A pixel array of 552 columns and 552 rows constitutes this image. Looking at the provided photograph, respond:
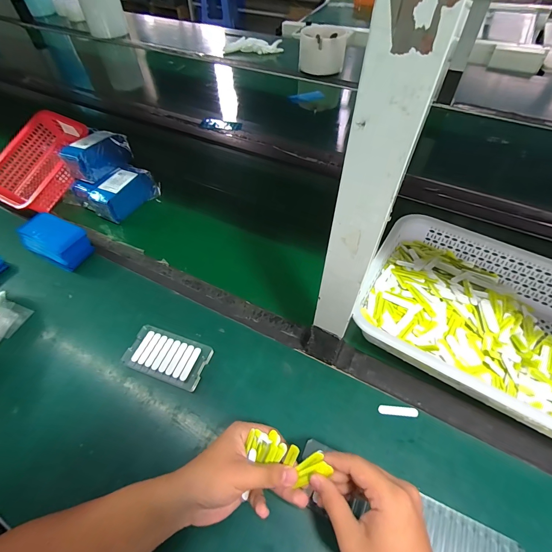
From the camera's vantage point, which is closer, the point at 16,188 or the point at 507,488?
the point at 507,488

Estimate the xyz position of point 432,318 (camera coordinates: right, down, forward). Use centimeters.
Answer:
(22.2, 6.0, 44.0)

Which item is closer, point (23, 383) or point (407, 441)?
point (407, 441)

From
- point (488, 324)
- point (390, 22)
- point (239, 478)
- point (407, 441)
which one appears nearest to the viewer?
point (390, 22)

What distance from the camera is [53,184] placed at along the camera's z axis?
663 mm

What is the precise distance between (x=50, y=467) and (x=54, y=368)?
13.4 centimetres

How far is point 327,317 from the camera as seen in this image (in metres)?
0.374

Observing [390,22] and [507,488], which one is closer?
[390,22]

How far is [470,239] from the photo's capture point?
0.523 m

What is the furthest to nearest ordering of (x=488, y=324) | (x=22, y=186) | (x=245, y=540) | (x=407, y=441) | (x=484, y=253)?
(x=22, y=186) → (x=484, y=253) → (x=488, y=324) → (x=407, y=441) → (x=245, y=540)

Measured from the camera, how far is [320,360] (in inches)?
18.12

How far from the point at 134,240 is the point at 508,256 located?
72.4cm

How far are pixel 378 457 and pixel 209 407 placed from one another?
0.755 feet

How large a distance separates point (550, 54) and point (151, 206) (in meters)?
1.652

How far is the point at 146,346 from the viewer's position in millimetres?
478

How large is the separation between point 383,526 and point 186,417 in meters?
0.272

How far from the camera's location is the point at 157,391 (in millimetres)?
446

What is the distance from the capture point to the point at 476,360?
16.23 inches

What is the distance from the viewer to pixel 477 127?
972mm

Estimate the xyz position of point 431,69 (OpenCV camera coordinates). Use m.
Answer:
(0.079, -0.105, 0.158)

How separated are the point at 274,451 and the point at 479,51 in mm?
1575

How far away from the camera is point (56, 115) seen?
27.37 inches

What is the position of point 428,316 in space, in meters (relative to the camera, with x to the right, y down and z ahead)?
(0.218, 0.058, 0.443)
